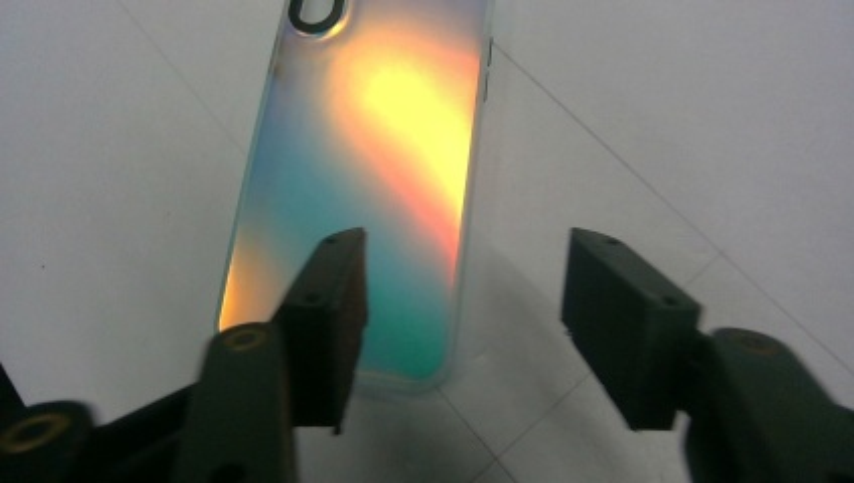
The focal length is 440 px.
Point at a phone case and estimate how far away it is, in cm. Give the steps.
Position in the image: (363, 155)
Opposite edges: (248, 169), (466, 196)
Size in the image = √((466 − 248)² + (196 − 169)²) = 220 px
Actual size ≈ 7.7 cm
Depth = focal length × actual size / size in the image = 440 × 7.7 / 220 = 15.4 cm
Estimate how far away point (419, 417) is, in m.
0.13
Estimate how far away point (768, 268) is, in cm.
13.0
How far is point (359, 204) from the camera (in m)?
0.15
